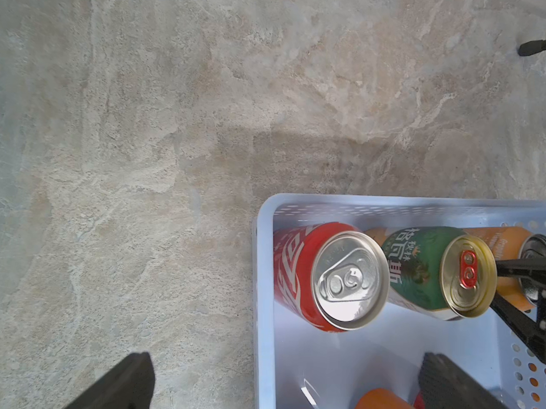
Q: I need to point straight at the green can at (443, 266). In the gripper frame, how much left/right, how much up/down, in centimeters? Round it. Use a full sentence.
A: To line the gripper up with the green can at (443, 266) in its own frame, it should move 10 centimeters to the right and 4 centimeters down.
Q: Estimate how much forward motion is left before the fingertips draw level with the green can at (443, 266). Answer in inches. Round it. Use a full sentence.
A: For the fingertips to be even with the green can at (443, 266), the arm must advance 4 inches.
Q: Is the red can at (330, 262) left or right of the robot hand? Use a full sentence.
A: To reach the red can at (330, 262), the hand has to go right.
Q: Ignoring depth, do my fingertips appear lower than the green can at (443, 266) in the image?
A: Yes.
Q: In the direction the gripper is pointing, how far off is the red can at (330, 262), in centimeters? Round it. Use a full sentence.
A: The fingertips would come level with the red can at (330, 262) after a forward move of 7 centimeters.
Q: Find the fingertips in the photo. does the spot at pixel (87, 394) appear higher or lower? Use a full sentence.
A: In the photo, the spot at pixel (87, 394) appears lower than the fingertips.
